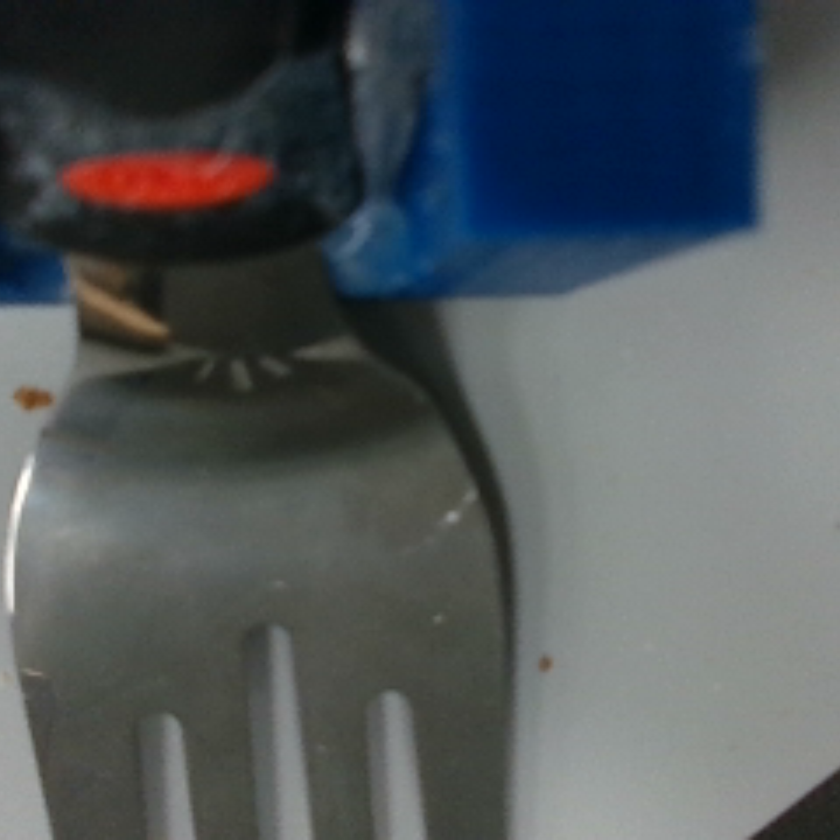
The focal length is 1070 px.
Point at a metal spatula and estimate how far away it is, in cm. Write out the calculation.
Position in the image: (222, 495)
Edges: (12, 546), (495, 546)
Size in pixels = 495 - 12 = 483 px
Actual size ≈ 4.0 cm
Depth = focal length * actual size / size in pixels = 1070 * 4.0 / 483 = 8.9 cm
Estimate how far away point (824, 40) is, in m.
0.088
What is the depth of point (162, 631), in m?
0.086
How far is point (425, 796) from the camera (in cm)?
10.4
